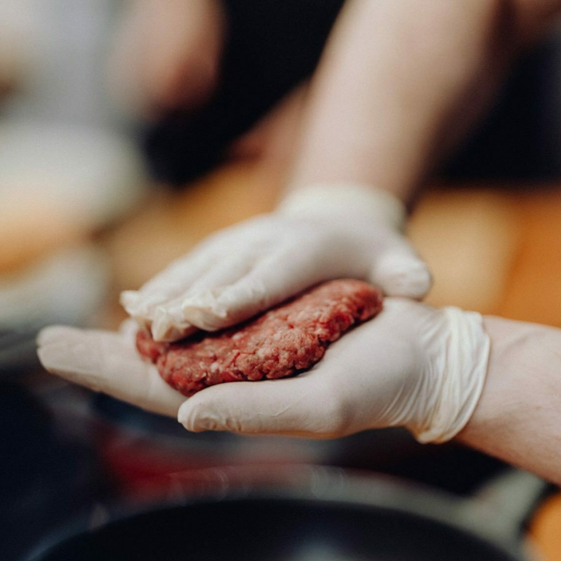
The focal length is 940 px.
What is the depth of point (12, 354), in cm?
57.3
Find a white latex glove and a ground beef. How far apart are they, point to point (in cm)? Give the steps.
White latex glove: at (323, 397), depth ~ 36.9 cm
Ground beef: at (266, 339), depth ~ 38.5 cm
Difference across the image ~ 3.0 cm
Depth difference = 38.5 - 36.9 = 1.6 cm
Straight-line distance = sqrt(difference across the image**2 + depth difference**2) = sqrt(3.0**2 + 1.6**2) = 3.4 cm
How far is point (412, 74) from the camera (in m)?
0.524
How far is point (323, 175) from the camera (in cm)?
52.0
